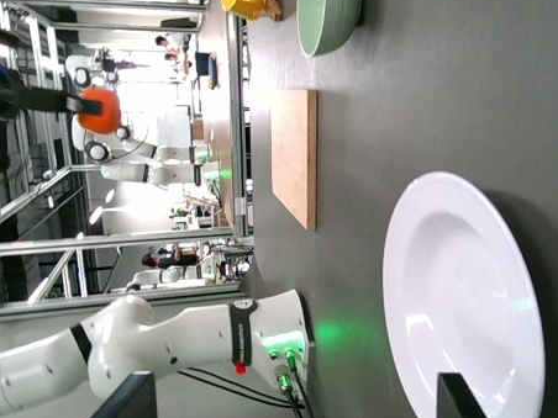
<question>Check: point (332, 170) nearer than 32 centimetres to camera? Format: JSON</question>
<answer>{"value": false}</answer>
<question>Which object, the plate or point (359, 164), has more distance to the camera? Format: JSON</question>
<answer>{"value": "point (359, 164)"}</answer>
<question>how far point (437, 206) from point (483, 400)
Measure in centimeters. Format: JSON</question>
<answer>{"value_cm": 14.7}</answer>
